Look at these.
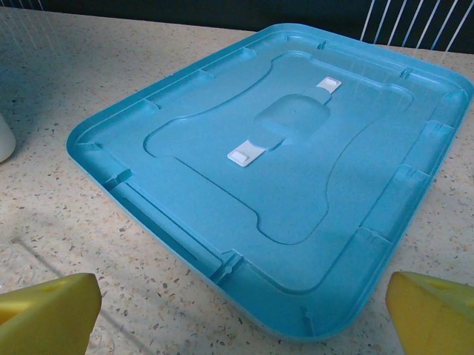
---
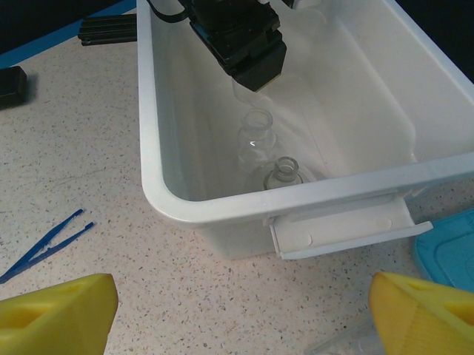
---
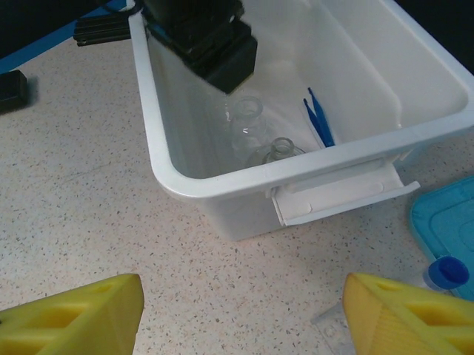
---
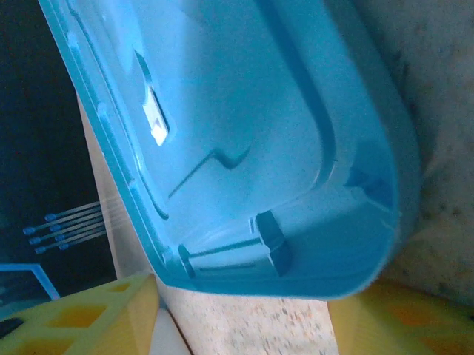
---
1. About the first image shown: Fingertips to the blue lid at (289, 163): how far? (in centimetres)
14.8 cm.
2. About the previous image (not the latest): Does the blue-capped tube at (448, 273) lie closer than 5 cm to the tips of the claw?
No.
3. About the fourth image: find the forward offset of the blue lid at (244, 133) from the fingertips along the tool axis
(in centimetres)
3.6 cm.
